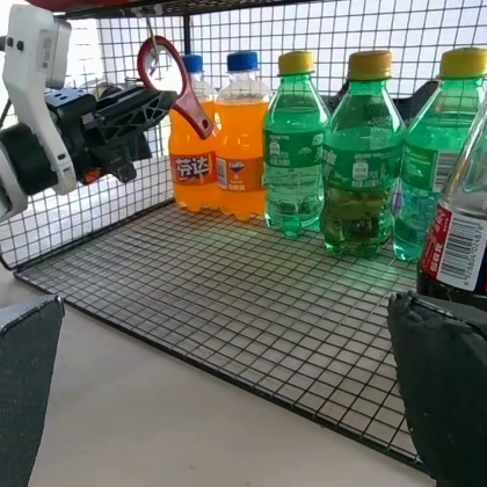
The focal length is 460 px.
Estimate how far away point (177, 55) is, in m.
0.36
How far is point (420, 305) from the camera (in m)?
0.09
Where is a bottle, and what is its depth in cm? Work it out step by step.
Location: (437, 132)
Edges: (393, 246), (472, 48)
Size in pixels = √((472 - 393)² + (246 - 48)²) = 213 px
Physical size ≈ 14.6 cm
Depth = focal length · physical size / size in pixels = 460 · 14.6 / 213 = 31.5 cm
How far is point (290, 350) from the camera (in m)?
0.29
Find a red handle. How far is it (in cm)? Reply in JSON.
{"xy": [188, 104], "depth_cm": 37.5}
